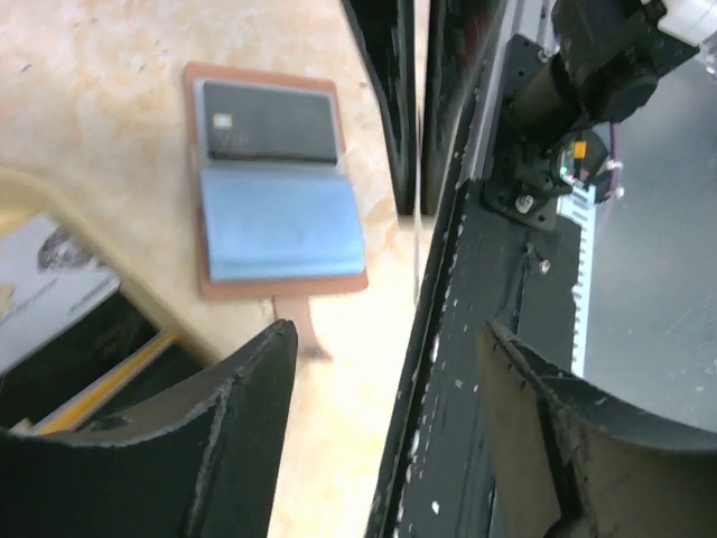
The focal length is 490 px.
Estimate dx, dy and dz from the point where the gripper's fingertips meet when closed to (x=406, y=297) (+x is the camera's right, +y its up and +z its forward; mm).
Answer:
(25, 0, 183)

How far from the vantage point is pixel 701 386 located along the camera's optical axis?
40.1 cm

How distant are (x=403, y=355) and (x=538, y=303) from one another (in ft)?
0.399

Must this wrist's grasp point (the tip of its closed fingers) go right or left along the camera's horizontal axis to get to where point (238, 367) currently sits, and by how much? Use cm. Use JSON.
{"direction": "left", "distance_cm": 3.4}

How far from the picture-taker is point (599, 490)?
0.201 ft

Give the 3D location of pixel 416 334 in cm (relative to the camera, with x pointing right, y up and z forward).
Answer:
(3.9, -4.4, 32.6)

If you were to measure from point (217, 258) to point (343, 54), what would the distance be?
0.201 meters

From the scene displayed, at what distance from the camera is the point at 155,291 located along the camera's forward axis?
0.270m

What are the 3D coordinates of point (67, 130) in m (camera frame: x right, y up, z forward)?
(-0.167, 0.080, 0.286)

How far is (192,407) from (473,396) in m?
0.271

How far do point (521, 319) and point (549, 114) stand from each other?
0.162m

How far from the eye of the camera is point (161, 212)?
0.291 meters

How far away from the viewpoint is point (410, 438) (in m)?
0.302

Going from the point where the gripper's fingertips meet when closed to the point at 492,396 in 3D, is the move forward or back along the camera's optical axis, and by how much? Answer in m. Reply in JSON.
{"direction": "back", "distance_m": 0.027}

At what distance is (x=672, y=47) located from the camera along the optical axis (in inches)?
11.19

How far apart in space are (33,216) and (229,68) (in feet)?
0.501

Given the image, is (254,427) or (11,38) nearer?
(254,427)

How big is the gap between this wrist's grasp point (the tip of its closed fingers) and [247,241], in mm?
162

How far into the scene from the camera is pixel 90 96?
0.296 meters

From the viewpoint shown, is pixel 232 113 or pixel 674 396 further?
pixel 674 396

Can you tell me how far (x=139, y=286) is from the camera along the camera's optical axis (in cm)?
26.6

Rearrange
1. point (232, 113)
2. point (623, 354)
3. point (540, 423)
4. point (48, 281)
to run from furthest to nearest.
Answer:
point (623, 354) → point (232, 113) → point (48, 281) → point (540, 423)

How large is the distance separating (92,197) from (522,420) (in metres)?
0.268

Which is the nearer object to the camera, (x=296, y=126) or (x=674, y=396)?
(x=296, y=126)

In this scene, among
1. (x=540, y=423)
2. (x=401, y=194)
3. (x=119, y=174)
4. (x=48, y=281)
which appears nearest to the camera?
(x=540, y=423)

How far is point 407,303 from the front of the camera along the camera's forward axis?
0.331m

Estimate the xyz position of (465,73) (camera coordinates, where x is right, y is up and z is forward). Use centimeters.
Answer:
(2.6, 4.7, 11.4)
